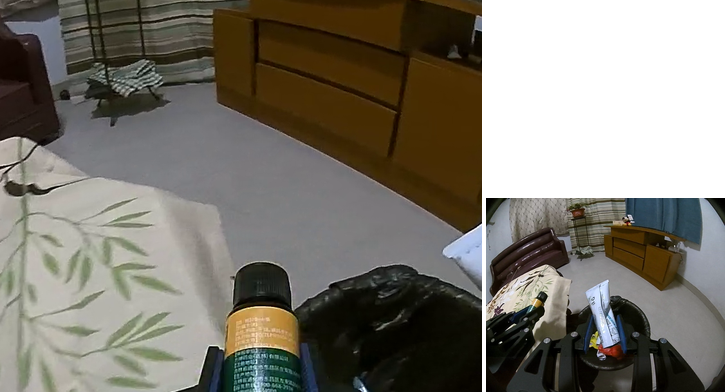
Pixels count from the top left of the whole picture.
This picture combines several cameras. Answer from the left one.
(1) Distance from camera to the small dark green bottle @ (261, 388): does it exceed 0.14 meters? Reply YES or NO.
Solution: NO
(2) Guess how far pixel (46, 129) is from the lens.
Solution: about 1.72 meters
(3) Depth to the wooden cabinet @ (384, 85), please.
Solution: about 1.15 meters
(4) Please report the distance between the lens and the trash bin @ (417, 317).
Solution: about 0.32 meters
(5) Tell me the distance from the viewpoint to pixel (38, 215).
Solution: about 0.26 meters
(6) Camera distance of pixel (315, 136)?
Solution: about 1.52 meters
